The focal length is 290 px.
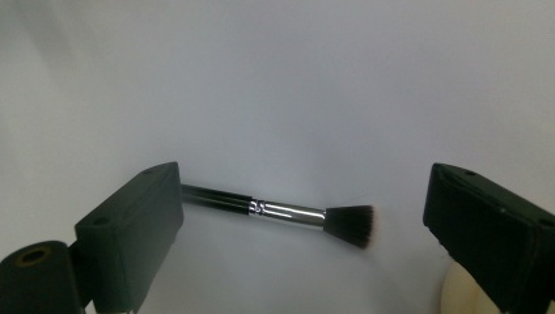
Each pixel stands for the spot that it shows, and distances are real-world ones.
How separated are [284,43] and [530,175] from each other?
0.189 m

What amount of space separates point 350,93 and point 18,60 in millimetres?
285

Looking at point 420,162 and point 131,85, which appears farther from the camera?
point 131,85

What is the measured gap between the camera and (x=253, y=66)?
0.727ft

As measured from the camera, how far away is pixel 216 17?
24.1 centimetres

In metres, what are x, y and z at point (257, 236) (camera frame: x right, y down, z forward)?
(-0.012, 0.051, 0.180)

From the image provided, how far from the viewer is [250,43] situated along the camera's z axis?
9.01 inches

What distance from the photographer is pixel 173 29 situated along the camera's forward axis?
24.2 cm

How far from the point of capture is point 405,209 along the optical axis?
176mm

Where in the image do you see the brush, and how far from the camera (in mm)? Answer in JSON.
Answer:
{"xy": [282, 212], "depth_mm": 177}

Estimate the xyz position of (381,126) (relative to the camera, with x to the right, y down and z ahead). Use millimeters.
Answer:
(72, -21, 195)

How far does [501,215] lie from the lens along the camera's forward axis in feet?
0.218

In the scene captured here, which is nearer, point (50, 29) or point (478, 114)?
point (478, 114)

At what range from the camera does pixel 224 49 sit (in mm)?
229

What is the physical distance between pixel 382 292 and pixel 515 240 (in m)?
0.116

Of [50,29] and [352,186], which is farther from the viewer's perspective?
[50,29]

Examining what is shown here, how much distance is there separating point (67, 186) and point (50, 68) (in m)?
0.112

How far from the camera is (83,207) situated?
0.197 m
